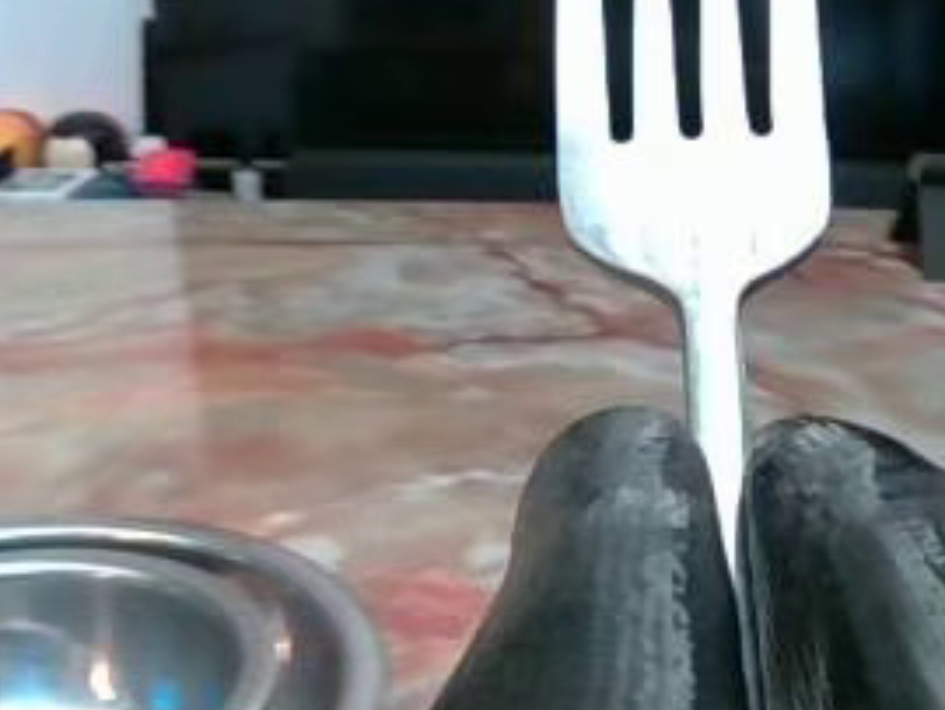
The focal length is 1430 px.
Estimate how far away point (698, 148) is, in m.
0.12
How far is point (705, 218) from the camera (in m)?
0.12
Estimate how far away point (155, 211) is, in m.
0.93
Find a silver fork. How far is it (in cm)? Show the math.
Position in the image: (719, 211)
Edge pixels: (558, 174), (827, 153)
Span in pixels = sqrt((827 - 558)^2 + (174 - 153)^2) = 270 px
Physical span ≈ 2.2 cm
Depth = focal length * physical span / span in pixels = 1430 * 2.2 / 270 = 11.7 cm
